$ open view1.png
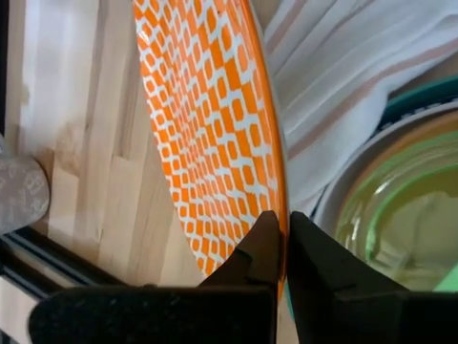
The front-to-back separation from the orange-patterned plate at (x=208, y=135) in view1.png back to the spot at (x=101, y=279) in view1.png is 0.20 m.
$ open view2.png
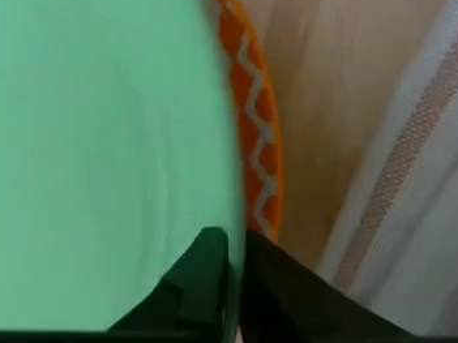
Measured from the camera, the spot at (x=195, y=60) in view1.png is 0.14 m away.
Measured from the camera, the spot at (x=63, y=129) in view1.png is 0.36 m away.
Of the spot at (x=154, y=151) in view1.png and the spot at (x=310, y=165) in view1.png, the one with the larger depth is the spot at (x=154, y=151) in view1.png.
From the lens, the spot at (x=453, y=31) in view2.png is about 0.11 m away.
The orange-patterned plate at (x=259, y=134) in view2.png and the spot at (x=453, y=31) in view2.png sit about 0.06 m from each other.
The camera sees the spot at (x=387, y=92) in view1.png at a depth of 0.16 m.
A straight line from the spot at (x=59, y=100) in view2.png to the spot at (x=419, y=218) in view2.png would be 0.12 m long.
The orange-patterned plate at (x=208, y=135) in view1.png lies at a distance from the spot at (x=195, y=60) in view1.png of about 0.03 m.
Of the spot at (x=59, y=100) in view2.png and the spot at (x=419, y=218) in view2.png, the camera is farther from the spot at (x=59, y=100) in view2.png.
